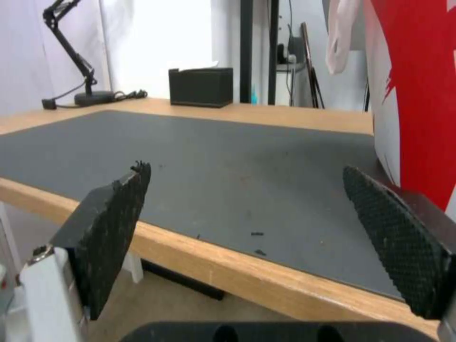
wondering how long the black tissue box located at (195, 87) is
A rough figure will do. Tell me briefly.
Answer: Approximately 23 cm.
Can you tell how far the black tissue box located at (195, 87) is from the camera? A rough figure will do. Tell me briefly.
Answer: Around 79 cm.
